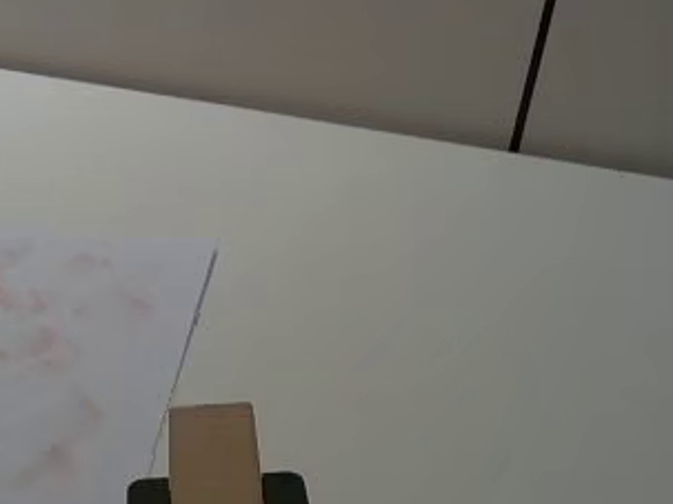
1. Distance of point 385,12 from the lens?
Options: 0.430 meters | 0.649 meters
0.430 meters
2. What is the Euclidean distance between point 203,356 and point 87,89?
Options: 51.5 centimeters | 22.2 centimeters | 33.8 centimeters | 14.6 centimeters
22.2 centimeters
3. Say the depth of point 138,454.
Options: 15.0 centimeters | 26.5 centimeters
26.5 centimeters
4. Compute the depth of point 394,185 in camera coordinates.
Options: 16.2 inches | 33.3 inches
16.2 inches
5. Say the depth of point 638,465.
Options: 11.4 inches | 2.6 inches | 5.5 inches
11.4 inches
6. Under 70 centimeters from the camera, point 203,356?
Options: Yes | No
Yes
